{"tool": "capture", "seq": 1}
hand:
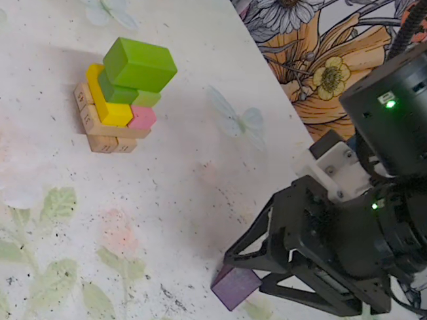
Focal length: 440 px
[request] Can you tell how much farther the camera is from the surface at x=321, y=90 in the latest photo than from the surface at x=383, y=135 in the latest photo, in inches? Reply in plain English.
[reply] The front-to-back separation from the surface at x=383, y=135 in the latest photo back to the surface at x=321, y=90 in the latest photo is 22.2 in.
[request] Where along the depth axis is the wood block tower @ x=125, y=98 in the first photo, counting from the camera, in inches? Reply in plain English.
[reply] The wood block tower @ x=125, y=98 in the first photo lies at roughly 17.1 in from the camera.
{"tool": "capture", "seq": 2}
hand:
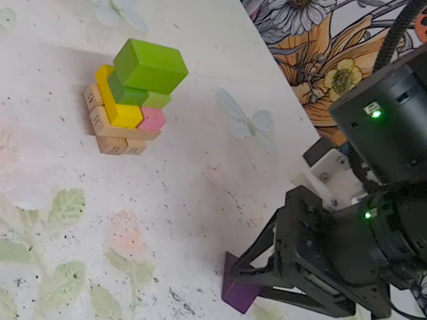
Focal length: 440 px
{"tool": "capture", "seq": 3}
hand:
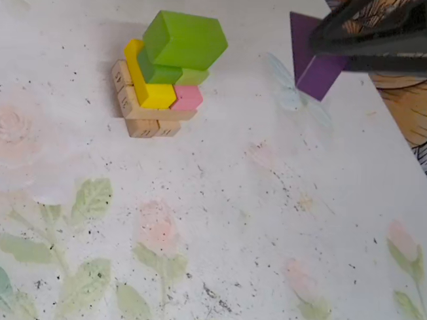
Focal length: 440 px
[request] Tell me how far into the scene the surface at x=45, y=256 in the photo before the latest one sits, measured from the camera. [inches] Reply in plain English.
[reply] The camera depth at the surface at x=45, y=256 in the photo before the latest one is 13.0 in.
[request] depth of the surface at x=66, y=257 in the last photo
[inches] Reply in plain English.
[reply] Measured from the camera, the surface at x=66, y=257 in the last photo is 12.5 in away.
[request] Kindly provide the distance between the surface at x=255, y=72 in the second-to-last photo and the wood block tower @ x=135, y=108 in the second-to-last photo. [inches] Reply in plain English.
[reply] The actual distance between the surface at x=255, y=72 in the second-to-last photo and the wood block tower @ x=135, y=108 in the second-to-last photo is close to 14.7 in.
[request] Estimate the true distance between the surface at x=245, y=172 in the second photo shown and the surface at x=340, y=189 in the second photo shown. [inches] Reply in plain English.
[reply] Measured in 3D, the distance from the surface at x=245, y=172 in the second photo shown to the surface at x=340, y=189 in the second photo shown is 6.4 in.
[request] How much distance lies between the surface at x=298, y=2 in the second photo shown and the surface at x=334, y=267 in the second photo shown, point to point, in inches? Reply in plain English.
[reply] Straight-line distance, the surface at x=298, y=2 in the second photo shown to the surface at x=334, y=267 in the second photo shown: 25.3 in.
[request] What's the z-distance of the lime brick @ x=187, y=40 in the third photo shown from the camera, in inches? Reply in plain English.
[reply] The distance from the camera to the lime brick @ x=187, y=40 in the third photo shown comes out to 15.2 in.
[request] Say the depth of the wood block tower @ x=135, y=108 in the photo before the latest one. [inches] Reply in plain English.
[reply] Relative to the camera, the wood block tower @ x=135, y=108 in the photo before the latest one sits at a depth of 17.4 in.
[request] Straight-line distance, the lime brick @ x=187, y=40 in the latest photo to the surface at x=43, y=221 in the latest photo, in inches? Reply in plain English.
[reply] The direct distance between the lime brick @ x=187, y=40 in the latest photo and the surface at x=43, y=221 in the latest photo works out to 7.1 in.
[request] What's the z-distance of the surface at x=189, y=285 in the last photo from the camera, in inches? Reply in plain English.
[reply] The camera sees the surface at x=189, y=285 in the last photo at a depth of 15.1 in.
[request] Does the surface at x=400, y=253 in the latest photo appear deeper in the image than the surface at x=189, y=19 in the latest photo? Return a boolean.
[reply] True
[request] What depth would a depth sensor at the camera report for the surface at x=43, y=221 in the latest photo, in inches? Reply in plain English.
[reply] Seen from the camera, the surface at x=43, y=221 in the latest photo lies at a depth of 12.6 in.
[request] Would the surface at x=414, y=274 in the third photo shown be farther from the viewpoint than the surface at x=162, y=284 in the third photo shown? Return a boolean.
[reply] True
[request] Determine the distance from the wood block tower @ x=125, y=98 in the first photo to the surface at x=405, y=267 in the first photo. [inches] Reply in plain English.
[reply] A straight line from the wood block tower @ x=125, y=98 in the first photo to the surface at x=405, y=267 in the first photo would be 9.9 in long.
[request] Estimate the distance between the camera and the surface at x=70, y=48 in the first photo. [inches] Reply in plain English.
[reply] The depth of the surface at x=70, y=48 in the first photo is 19.9 in.
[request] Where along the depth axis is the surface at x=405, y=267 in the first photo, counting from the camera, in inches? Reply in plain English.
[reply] The distance between the lens and the surface at x=405, y=267 in the first photo is 14.4 in.
